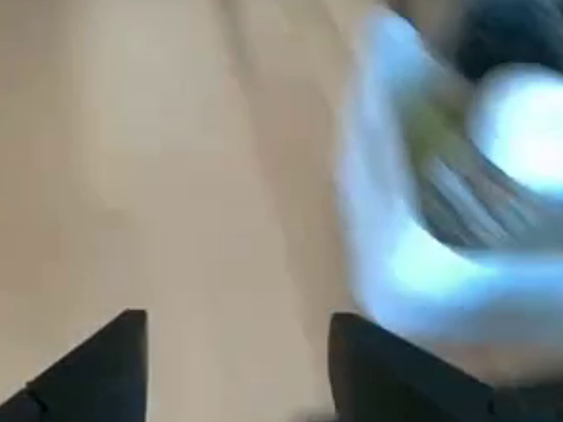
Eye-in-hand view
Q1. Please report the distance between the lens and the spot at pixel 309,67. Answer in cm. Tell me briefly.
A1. Roughly 39.7 centimetres.

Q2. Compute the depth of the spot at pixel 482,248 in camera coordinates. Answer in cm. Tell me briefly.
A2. Its depth is about 24.1 centimetres.

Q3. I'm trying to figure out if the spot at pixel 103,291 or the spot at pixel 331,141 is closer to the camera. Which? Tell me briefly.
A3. It looks like the spot at pixel 103,291 is nearer.

